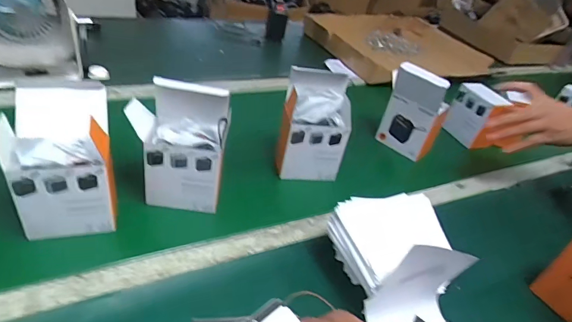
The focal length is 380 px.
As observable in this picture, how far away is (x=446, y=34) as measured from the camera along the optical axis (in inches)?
48.41

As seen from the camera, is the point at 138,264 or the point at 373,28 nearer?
the point at 138,264

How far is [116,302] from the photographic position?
0.411m

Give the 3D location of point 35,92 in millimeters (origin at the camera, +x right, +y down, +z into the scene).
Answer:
(-295, -80, 445)

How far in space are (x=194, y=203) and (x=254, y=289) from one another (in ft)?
0.501

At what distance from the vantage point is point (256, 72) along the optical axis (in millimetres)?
1091

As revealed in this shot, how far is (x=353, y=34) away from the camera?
1.221m

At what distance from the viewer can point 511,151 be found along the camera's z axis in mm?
716

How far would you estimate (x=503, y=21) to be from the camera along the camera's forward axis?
1201 millimetres

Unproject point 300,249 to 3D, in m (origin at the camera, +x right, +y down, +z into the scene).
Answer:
(0.019, 0.118, 0.503)

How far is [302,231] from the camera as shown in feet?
1.764

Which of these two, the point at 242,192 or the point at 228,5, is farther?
the point at 228,5

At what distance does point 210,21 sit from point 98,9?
1323mm

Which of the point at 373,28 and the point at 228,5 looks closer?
the point at 373,28

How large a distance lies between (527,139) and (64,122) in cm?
72.4

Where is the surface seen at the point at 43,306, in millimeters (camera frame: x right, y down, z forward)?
(-251, 151, 392)

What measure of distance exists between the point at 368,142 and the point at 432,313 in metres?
0.408

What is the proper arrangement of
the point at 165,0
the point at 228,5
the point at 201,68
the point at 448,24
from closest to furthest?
1. the point at 201,68
2. the point at 448,24
3. the point at 228,5
4. the point at 165,0

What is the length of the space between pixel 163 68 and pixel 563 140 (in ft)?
3.096

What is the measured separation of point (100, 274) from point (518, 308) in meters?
0.581

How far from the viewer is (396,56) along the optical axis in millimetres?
1129

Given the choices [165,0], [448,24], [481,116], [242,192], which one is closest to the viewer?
[242,192]

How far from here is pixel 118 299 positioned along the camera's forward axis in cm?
41.3
